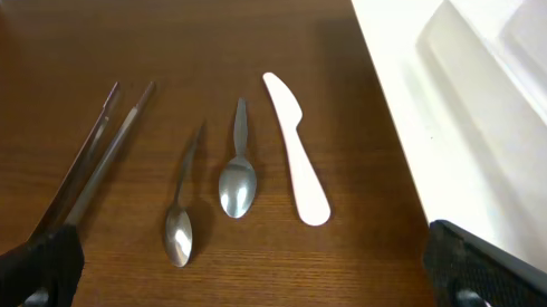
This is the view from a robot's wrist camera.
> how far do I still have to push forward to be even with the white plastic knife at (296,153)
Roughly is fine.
18 cm
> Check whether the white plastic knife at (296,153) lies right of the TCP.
yep
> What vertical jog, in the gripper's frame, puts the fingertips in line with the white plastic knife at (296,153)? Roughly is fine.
9 cm down
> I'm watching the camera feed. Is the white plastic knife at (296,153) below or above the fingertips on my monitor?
above
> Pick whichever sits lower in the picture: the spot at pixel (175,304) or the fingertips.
the spot at pixel (175,304)
